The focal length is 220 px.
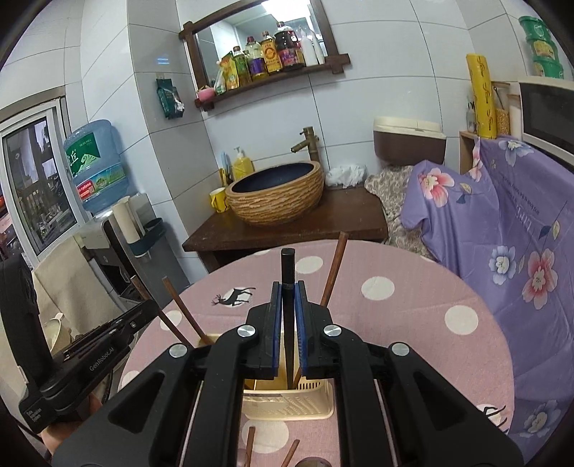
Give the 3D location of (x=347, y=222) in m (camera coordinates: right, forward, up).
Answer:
(0.187, 0.680, 0.029)

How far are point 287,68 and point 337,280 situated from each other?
811 mm

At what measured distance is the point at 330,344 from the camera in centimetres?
7.2

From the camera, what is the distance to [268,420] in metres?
0.234

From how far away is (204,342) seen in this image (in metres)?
0.217

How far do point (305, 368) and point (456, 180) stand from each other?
2.235 feet

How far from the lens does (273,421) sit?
0.763 feet

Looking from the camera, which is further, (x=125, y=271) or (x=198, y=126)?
(x=198, y=126)

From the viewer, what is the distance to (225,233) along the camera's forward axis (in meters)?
0.829

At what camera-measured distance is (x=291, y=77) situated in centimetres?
81.9

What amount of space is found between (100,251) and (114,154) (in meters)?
0.426

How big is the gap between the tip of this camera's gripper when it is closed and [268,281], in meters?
0.410

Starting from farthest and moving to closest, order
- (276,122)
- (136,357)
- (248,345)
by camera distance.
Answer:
(276,122) > (136,357) > (248,345)

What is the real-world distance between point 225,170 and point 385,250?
2.900 feet

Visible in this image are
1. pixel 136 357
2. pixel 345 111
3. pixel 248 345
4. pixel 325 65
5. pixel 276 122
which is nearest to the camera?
pixel 248 345

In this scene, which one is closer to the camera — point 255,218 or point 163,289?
point 255,218

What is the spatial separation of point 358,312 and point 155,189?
0.899 metres

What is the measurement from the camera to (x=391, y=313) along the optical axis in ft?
1.160

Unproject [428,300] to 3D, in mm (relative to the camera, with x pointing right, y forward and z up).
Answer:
(267, 344, -131)

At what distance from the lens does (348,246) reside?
1.861ft

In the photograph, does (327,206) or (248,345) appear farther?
(327,206)

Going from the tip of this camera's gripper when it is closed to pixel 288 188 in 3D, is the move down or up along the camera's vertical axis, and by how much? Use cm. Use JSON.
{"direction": "up", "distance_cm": 17.4}

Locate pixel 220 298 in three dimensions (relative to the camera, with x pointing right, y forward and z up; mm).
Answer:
(-168, 512, -165)

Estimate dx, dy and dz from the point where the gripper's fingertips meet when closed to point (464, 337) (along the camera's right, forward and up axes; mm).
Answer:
(293, 118, -140)

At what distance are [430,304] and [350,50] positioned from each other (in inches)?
39.07

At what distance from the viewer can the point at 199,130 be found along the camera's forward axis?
0.992 m

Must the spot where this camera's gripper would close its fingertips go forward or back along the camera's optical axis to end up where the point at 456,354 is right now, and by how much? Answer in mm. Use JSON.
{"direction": "forward", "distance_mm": 102}
